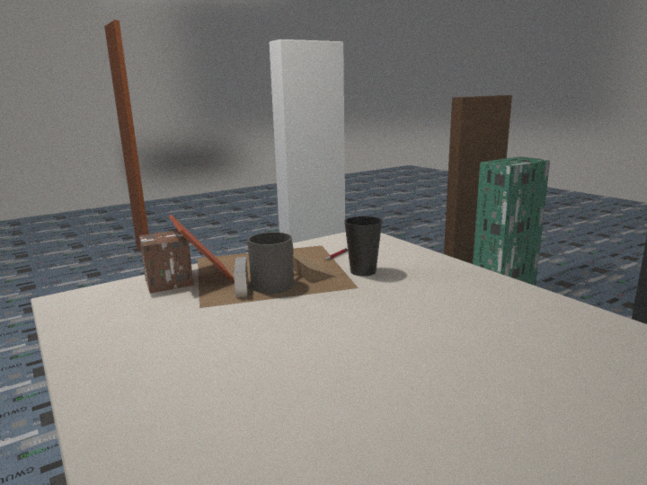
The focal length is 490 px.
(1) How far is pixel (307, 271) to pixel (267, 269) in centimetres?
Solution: 9.6
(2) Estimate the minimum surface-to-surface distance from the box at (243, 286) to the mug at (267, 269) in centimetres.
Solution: 0.6
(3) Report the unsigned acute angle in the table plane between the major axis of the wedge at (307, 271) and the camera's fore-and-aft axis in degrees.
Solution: 26
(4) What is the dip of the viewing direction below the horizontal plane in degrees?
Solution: 17
